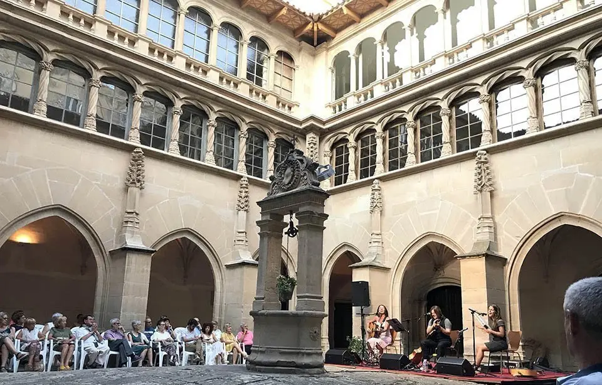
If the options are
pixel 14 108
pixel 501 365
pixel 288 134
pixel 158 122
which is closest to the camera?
pixel 501 365

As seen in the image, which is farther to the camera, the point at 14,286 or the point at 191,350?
the point at 14,286

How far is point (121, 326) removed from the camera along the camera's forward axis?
38.1ft

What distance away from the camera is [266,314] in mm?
8008

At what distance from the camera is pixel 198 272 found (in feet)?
60.4

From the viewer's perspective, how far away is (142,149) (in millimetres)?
13680

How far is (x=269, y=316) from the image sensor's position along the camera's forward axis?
8.00m

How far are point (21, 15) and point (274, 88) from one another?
24.6 ft

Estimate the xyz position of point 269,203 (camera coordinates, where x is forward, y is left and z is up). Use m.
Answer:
(8.96, 0.51, -0.19)

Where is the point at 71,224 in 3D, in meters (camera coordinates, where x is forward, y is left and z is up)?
(12.49, 5.27, -0.73)

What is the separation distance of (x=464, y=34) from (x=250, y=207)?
24.6 feet

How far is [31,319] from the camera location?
9.46 metres

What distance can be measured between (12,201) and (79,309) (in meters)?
5.38

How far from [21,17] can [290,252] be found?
9.12m

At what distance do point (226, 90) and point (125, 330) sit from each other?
23.3 feet

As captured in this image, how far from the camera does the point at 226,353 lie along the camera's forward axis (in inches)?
476

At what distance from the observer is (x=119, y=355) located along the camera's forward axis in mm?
10477

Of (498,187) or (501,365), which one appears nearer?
(501,365)

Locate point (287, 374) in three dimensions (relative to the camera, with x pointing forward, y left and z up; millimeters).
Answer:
(7418, 183, -2475)

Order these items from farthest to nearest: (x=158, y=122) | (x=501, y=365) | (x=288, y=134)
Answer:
(x=288, y=134), (x=158, y=122), (x=501, y=365)

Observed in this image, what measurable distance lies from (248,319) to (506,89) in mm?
8744

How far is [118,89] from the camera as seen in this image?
551 inches

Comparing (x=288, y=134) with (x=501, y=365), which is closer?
(x=501, y=365)
